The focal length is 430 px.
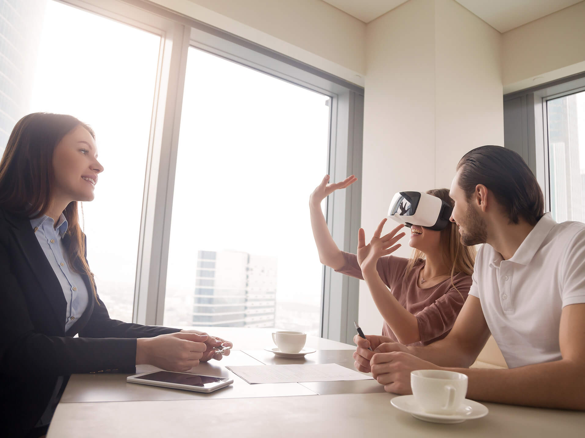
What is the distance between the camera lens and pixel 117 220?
2.34 meters

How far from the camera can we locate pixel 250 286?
282cm

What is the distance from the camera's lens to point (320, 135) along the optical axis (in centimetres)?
337

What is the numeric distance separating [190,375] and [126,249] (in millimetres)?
1588

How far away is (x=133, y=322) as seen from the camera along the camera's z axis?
7.79 ft

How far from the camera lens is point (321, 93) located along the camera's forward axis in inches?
132

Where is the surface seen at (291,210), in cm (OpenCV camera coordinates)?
(-1, -6, 309)

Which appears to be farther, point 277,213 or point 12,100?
point 277,213

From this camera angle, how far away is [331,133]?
3390mm

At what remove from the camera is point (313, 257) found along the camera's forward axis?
3.18m

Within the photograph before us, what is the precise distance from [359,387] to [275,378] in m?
0.19

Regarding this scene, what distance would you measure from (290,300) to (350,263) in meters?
1.03

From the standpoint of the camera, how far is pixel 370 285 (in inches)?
60.7

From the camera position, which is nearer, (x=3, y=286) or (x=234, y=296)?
(x=3, y=286)

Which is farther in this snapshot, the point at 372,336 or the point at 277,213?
the point at 277,213

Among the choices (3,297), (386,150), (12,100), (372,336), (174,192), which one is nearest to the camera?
(3,297)

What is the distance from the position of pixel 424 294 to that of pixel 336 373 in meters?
0.80

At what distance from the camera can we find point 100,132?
2.29m

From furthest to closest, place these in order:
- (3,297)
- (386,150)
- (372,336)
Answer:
1. (386,150)
2. (372,336)
3. (3,297)

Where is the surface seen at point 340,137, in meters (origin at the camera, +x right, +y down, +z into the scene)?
(0.37, -0.63, 3.34)

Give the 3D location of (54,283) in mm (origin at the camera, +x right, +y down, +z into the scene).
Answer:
(-609, 165, 1110)

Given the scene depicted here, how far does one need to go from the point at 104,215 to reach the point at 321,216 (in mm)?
1150

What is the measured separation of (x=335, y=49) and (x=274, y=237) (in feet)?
4.53
